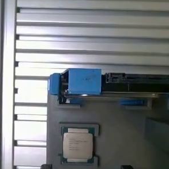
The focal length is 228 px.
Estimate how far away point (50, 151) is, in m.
0.337
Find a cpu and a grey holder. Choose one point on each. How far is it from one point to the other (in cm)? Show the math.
Cpu: at (78, 145), depth ≈ 32.2 cm
Grey holder: at (126, 140), depth ≈ 33.4 cm
Gap in the image plane ≈ 7.1 cm
Depth gap = 33.4 - 32.2 = 1.2 cm
Distance = sqrt(gap in the image plane^2 + depth gap^2) = sqrt(7.1^2 + 1.2^2) = 7.2 cm
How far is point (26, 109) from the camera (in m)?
0.344
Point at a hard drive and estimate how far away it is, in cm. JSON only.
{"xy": [113, 85], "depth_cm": 18.4}
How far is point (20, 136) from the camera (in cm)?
34.6
